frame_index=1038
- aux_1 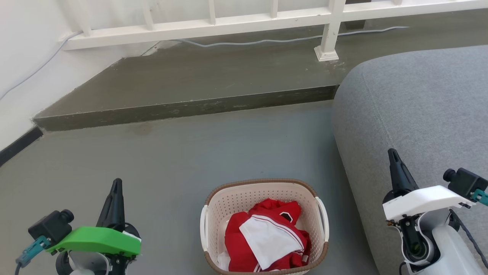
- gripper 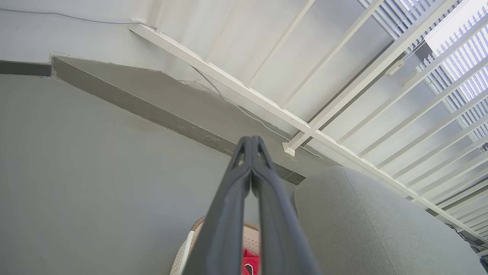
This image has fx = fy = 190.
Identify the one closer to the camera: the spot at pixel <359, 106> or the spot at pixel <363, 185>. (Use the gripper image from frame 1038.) The spot at pixel <363, 185>
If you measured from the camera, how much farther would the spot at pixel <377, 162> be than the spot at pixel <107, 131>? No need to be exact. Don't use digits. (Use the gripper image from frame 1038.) Fifty-eight centimetres
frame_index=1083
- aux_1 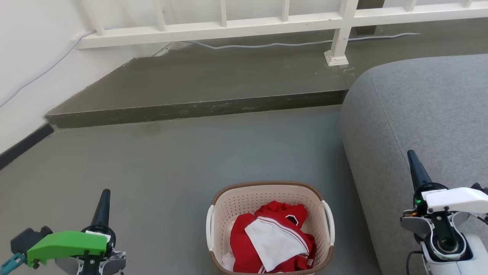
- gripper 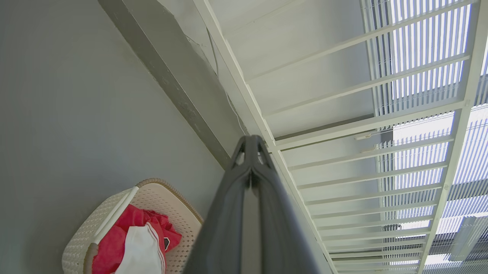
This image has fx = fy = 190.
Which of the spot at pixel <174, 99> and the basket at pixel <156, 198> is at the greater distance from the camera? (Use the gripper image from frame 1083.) The spot at pixel <174, 99>
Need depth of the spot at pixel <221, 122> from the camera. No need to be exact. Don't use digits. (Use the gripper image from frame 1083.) Eighty-nine centimetres
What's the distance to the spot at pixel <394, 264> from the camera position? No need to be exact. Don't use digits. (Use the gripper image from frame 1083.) One hundred forty-six centimetres
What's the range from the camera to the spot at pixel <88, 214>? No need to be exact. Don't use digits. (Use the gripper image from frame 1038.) Forty-one centimetres
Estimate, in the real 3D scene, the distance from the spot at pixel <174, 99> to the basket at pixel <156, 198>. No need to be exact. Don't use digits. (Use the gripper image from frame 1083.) Thirty-nine centimetres
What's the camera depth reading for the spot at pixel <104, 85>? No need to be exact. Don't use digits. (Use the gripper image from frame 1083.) Fifty centimetres
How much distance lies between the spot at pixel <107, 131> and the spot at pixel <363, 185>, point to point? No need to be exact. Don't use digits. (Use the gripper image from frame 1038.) Eighty-three centimetres
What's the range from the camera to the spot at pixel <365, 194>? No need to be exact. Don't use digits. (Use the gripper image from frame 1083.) One hundred seventeen centimetres
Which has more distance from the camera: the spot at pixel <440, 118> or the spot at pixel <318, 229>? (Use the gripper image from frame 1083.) The spot at pixel <318, 229>
